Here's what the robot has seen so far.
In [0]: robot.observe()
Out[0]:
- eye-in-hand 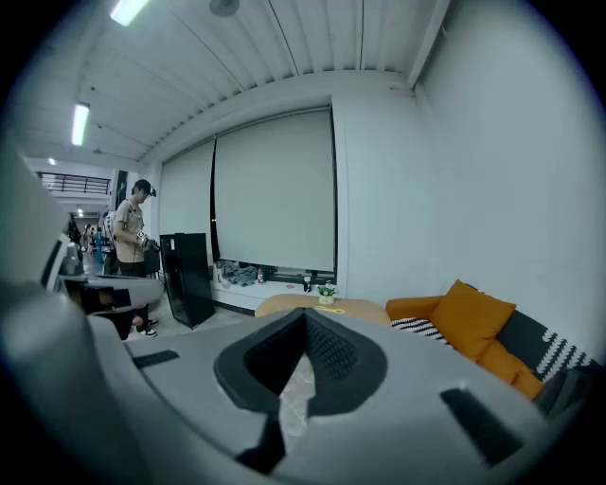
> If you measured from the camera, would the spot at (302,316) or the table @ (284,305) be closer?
The spot at (302,316).
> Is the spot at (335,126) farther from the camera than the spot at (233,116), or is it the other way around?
The spot at (233,116).
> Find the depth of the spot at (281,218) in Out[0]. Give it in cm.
Around 160 cm.
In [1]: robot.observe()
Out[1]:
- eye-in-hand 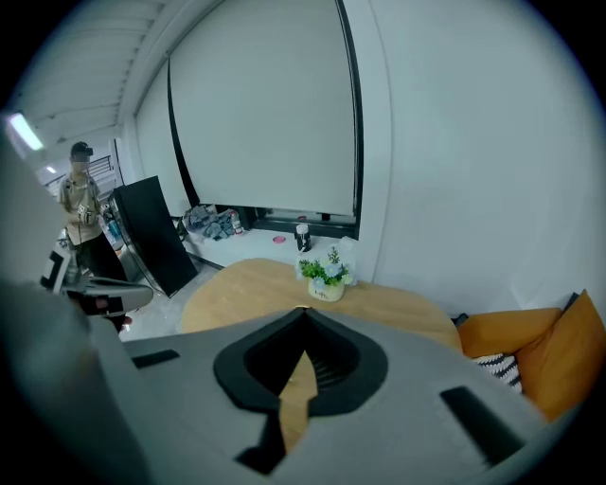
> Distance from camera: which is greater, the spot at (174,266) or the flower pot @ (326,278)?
The spot at (174,266).
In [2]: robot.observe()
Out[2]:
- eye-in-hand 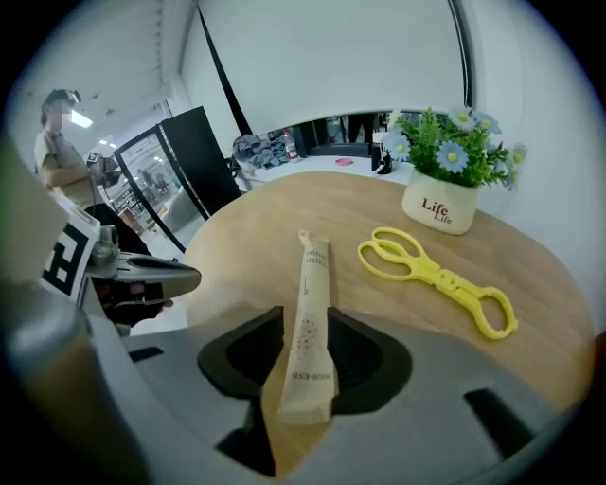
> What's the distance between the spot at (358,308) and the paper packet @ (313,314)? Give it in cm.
Around 5 cm.
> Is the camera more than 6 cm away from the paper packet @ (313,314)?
Yes.
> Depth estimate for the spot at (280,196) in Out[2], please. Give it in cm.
Around 38 cm.
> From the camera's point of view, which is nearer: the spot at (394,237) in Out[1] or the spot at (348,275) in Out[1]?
The spot at (348,275) in Out[1].
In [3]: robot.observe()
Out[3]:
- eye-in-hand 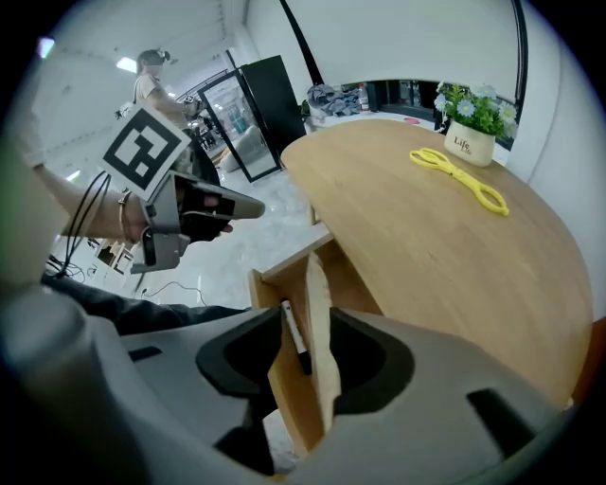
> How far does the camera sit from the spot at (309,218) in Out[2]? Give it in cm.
Around 28 cm.
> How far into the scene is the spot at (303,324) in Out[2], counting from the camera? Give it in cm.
Around 12 cm.
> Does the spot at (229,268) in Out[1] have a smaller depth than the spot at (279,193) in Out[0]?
Yes.
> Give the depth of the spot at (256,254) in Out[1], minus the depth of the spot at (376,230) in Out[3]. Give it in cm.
75 cm.
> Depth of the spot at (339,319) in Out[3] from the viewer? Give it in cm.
Around 9 cm.
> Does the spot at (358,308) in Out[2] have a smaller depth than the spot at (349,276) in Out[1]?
Yes.
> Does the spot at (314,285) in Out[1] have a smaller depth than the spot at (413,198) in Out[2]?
No.
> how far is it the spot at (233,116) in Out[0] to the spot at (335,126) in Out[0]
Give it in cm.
Around 139 cm.
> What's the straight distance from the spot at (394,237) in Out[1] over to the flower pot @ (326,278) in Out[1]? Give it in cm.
Around 34 cm.
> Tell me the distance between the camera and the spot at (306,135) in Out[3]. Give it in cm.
Around 53 cm.
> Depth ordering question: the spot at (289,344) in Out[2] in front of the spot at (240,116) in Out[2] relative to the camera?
Yes.
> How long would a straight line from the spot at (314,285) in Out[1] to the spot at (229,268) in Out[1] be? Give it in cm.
Around 49 cm.
